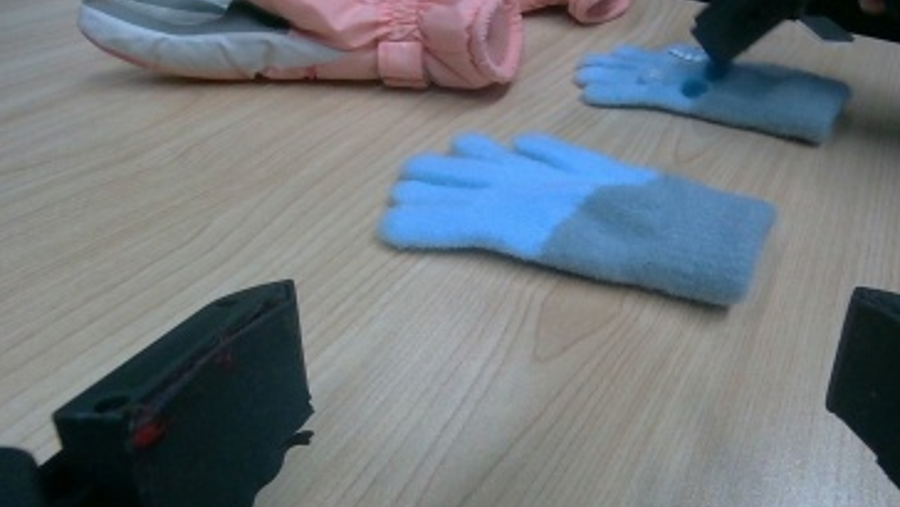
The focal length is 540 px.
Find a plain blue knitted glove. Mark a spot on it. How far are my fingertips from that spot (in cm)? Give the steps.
Where the fingertips would meet: at (562, 320), depth ≈ 11.4 cm
Plain blue knitted glove: at (545, 204), depth ≈ 18.9 cm
Ahead = object depth - fingertip depth = 18.9 - 11.4 = 7.5 cm
Right of the fingertips ≈ 0.0 cm
Down from the fingertips ≈ -3.6 cm
Straight-line distance = sqrt(ahead^2 + right^2 + down^2) = sqrt(7.5^2 + 0.0^2 + (-3.6)^2) = 8.3 cm
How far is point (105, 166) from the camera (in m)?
0.22
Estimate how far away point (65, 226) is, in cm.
18.8
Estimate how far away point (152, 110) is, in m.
0.25
